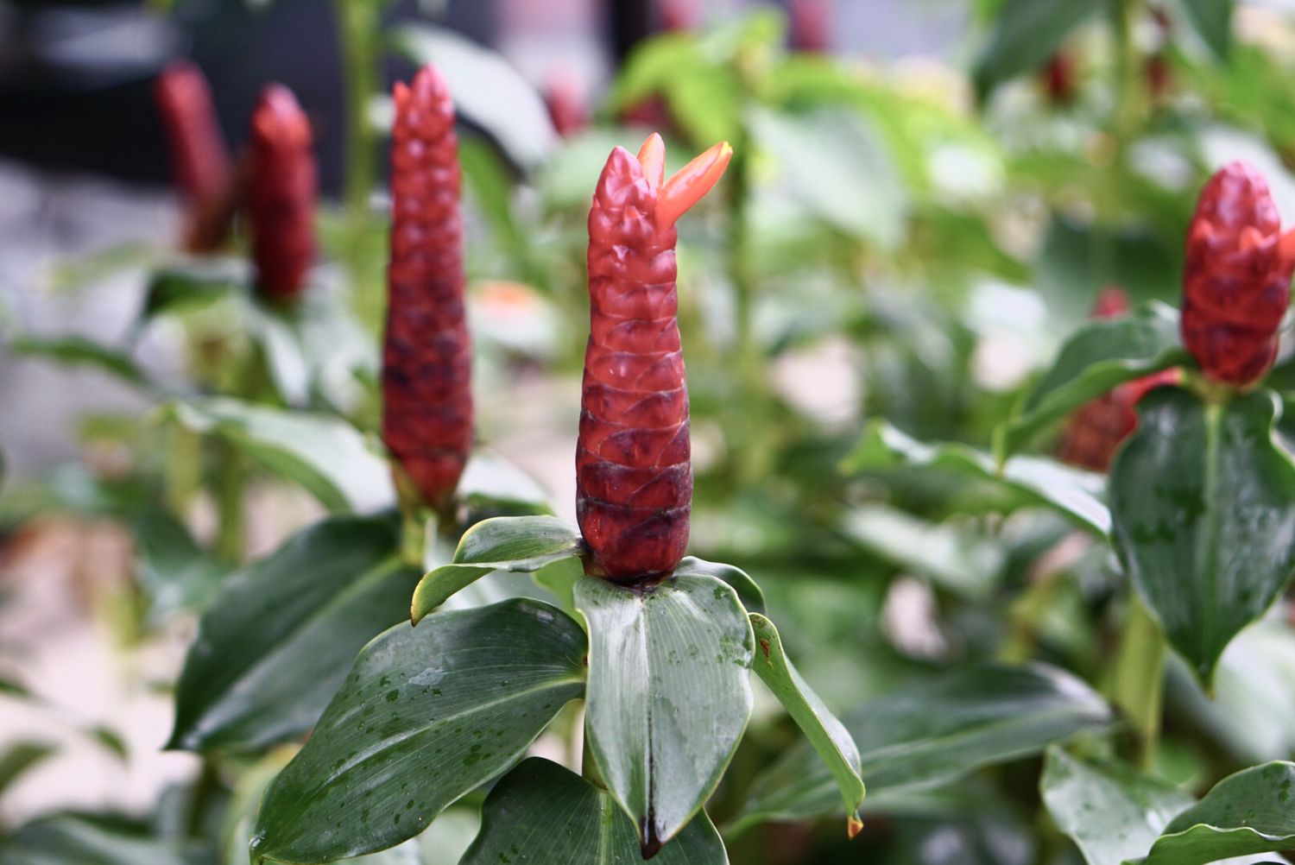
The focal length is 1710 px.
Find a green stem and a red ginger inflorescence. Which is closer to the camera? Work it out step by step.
Green stem: pixel (1140, 678), depth ~ 52.4 cm
Red ginger inflorescence: pixel (639, 367), depth ~ 40.3 cm
Depths: 40.3 < 52.4
Closer to the camera: red ginger inflorescence
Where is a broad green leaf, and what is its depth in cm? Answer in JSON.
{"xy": [934, 735], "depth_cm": 49.9}
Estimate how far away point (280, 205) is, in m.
0.654
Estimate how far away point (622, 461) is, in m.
0.408
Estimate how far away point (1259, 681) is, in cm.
62.8
